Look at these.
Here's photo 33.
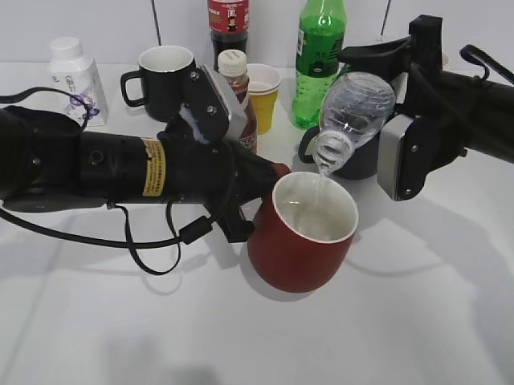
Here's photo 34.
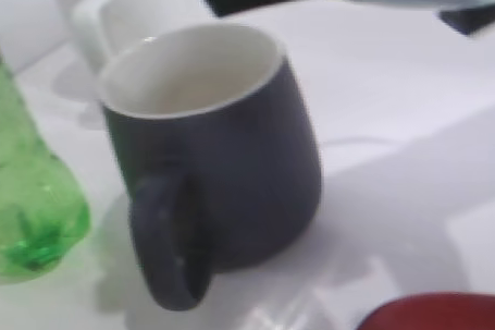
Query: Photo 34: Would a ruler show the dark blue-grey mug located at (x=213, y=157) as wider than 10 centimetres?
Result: No.
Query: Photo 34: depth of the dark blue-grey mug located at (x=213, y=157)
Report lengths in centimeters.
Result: About 19.9 centimetres.
